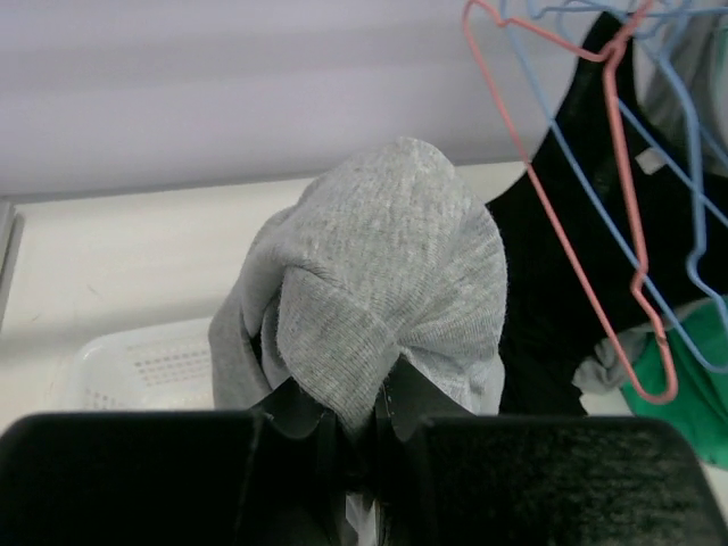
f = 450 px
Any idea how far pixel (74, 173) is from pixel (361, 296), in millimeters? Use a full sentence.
Pixel (74, 173) and pixel (361, 296) are 752 mm apart.
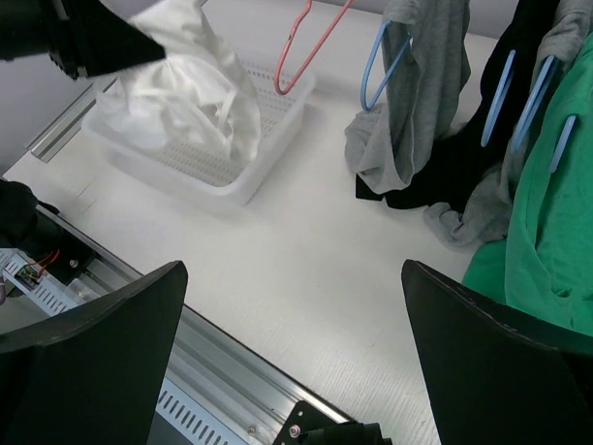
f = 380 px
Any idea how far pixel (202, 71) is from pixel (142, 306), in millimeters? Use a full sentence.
Pixel (202, 71) and pixel (142, 306) are 346 mm apart.
